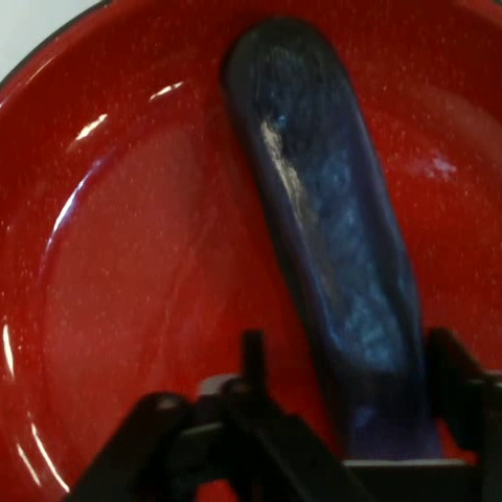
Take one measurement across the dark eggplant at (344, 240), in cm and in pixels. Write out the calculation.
Physical size ≈ 3.9 cm
Endpoints: (281, 262), (397, 223)
Apparent size = √((397 - 281)² + (262 - 223)²) = 122 px
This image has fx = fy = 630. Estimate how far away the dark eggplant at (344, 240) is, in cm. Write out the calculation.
Distance from the camera = focal length × physical size / apparent size = 630 × 3.9 / 122 = 20.1 cm
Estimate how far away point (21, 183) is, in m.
0.232
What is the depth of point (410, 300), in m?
0.193
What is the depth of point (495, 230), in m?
0.226
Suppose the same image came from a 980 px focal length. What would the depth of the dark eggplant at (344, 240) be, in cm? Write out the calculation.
Distance from the camera = focal length × physical size / apparent size = 980 × 3.9 / 122 = 31.3 cm
